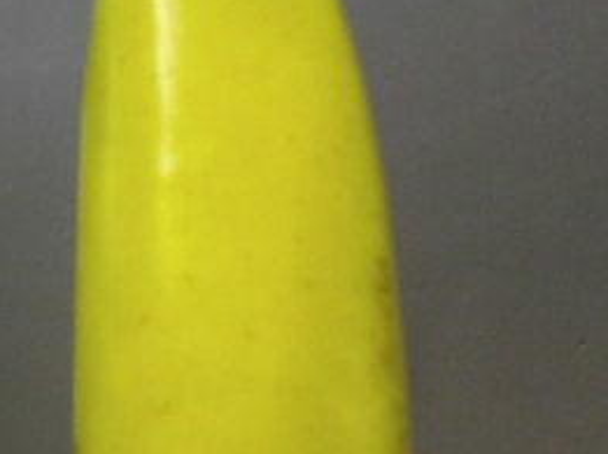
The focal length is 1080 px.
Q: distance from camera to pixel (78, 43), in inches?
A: 20.6 in
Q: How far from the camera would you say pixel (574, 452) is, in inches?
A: 14.9 in
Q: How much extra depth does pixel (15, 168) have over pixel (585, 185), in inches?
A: 6.0 in
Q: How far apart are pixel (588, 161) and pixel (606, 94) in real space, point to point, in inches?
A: 0.9 in
